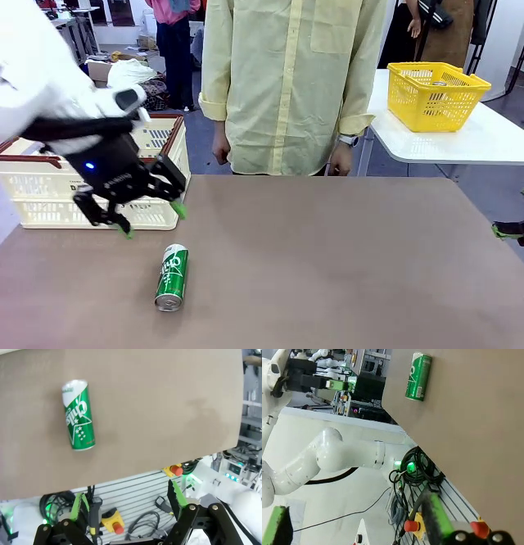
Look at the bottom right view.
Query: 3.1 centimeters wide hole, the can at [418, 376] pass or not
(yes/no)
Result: no
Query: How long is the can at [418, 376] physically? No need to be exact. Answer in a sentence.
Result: My estimate is 13 centimeters.
